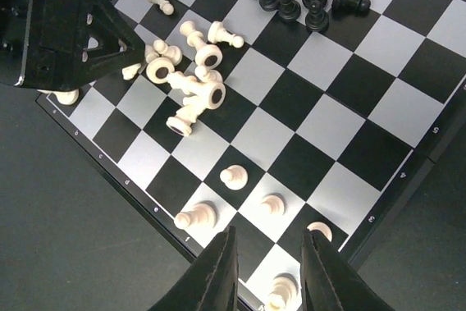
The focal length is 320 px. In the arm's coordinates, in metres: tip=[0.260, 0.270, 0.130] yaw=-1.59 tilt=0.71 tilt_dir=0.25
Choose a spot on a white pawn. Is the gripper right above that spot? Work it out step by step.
White pawn: pixel (217, 33)
Going straight down, the gripper lands at: (305, 228)
Offset right in the image ≈ -0.056 m
Offset up in the image ≈ 0.130 m
Image right, in the arm's axes = (cos(yaw), sin(yaw)) = (cos(-1.59), sin(-1.59)) = (-0.019, -1.000)
Image up, in the arm's axes = (-sin(yaw), cos(yaw)) = (1.000, -0.019)
Move = offset right × image right + offset up × image up = -0.056 × (-0.019, -1.000) + 0.130 × (1.000, -0.019) = (0.131, 0.054) m
New position = tip + move = (0.260, 0.270) + (0.131, 0.054) = (0.391, 0.324) m
Length of the move = √(0.131² + 0.054²) = 0.142 m
Lined up (within 0.02 m)? 0.142 ≥ 0.02, so no
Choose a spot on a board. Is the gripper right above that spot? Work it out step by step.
Board: pixel (336, 118)
Going straight down, the gripper lands at: (305, 228)
Offset right in the image ≈ 0.022 m
Offset up in the image ≈ 0.067 m
Image right, in the arm's axes = (cos(yaw), sin(yaw)) = (cos(-1.59), sin(-1.59)) = (-0.019, -1.000)
Image up, in the arm's axes = (-sin(yaw), cos(yaw)) = (1.000, -0.019)
Move = offset right × image right + offset up × image up = 0.022 × (-0.019, -1.000) + 0.067 × (1.000, -0.019) = (0.067, -0.023) m
New position = tip + move = (0.260, 0.270) + (0.067, -0.023) = (0.327, 0.247) m
Length of the move = √(0.067² + (-0.023)²) = 0.071 m
Lined up (within 0.02 m)? 0.071 ≥ 0.02, so no
